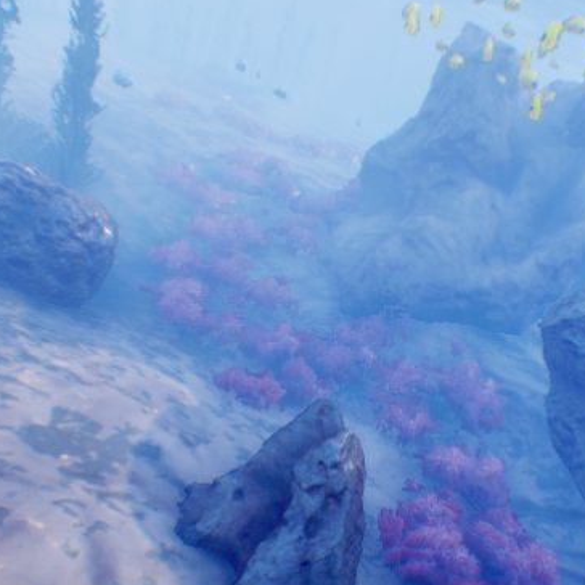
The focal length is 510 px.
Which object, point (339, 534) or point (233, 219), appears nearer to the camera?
point (339, 534)

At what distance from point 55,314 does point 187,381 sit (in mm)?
2423

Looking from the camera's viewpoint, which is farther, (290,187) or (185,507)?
(290,187)

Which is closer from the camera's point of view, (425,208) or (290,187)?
(425,208)

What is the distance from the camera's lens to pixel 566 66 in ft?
172

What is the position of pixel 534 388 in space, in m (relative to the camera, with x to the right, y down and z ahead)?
(6.30, 2.50, 12.42)

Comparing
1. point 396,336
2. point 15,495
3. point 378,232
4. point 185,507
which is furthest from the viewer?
point 378,232

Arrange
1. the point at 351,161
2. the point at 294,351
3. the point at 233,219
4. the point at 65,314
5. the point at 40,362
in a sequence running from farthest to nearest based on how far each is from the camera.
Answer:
the point at 351,161 > the point at 233,219 > the point at 294,351 > the point at 65,314 > the point at 40,362

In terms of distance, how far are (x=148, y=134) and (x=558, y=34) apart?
16.1m

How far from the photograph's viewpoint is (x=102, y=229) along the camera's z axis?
10.5 m

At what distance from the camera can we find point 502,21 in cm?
4415

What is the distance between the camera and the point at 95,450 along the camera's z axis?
632 cm

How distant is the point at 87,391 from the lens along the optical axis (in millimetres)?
7403

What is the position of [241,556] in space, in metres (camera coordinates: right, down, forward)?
(-0.52, 2.90, 5.65)

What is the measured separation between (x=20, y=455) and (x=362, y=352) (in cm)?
863

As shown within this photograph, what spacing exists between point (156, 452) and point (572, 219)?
42.2 ft

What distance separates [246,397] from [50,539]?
6141mm

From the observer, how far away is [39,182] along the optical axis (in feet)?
33.5

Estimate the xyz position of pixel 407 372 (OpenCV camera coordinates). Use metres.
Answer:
(2.94, 2.03, 12.59)

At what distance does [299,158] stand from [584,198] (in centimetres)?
1388

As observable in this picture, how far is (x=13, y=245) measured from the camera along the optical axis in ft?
31.7

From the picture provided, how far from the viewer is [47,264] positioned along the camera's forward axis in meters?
9.87

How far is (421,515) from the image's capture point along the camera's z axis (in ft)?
25.3
